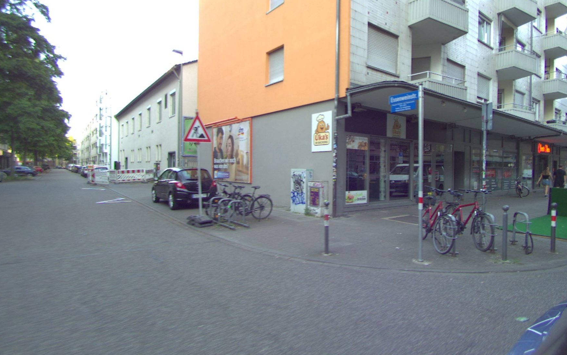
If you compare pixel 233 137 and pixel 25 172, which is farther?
pixel 25 172

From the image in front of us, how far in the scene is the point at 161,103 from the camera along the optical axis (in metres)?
27.7

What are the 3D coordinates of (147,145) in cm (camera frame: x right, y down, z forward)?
(-1372, -308, 3222)

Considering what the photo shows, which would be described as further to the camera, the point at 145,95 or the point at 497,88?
the point at 145,95

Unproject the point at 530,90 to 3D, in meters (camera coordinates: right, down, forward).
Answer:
(14.61, -4.94, 19.14)

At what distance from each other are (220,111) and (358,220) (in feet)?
31.2

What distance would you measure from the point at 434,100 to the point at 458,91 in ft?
6.01

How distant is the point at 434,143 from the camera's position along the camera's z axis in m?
13.3

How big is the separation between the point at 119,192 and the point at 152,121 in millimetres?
14389

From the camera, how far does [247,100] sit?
1375 cm

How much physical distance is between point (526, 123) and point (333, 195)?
39.3 ft

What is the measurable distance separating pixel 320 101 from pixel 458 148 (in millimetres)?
8013

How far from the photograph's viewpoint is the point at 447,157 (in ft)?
46.0

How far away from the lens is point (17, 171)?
113ft

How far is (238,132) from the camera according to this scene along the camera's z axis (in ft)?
47.5

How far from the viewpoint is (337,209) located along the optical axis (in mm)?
9871

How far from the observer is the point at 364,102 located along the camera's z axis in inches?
412

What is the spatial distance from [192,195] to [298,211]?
3698 mm

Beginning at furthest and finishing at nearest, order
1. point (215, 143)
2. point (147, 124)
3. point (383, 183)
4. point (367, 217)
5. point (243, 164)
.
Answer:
1. point (147, 124)
2. point (215, 143)
3. point (243, 164)
4. point (383, 183)
5. point (367, 217)

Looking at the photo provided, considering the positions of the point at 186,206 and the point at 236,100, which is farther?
the point at 236,100

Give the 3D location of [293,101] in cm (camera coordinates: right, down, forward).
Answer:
(36, -258, 1128)

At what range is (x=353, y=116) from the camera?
33.4 ft

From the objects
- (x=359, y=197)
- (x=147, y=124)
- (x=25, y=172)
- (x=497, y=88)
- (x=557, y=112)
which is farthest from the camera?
(x=25, y=172)
